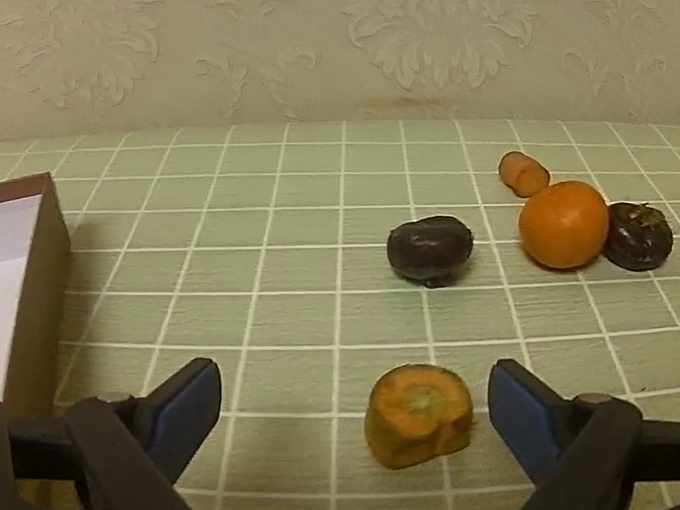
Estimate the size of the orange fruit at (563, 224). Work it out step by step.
Real span: about 3.9 cm
Edges: (563, 181), (563, 269)
Span in pixels = 269 - 181 = 88 px
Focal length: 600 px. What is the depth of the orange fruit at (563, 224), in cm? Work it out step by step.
Distance from the camera = focal length * real span / span in pixels = 600 * 3.9 / 88 = 26.6 cm
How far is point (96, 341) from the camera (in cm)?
23.4
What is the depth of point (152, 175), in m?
0.345
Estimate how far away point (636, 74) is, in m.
0.403
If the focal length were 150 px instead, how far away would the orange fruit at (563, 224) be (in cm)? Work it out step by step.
Distance from the camera = focal length * real span / span in pixels = 150 * 3.9 / 88 = 6.6 cm
